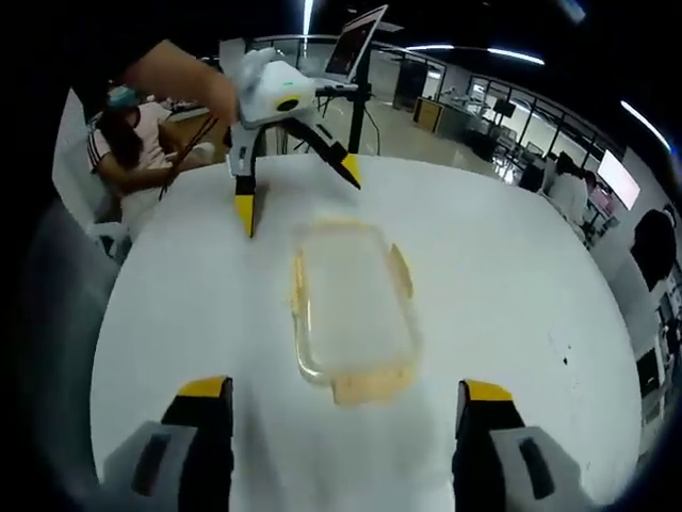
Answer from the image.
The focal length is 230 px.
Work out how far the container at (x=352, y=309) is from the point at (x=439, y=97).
5728 millimeters
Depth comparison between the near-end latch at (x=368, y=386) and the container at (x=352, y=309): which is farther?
The container
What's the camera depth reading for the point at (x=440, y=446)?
128 millimeters
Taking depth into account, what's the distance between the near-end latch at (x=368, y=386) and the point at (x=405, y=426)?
46 millimeters
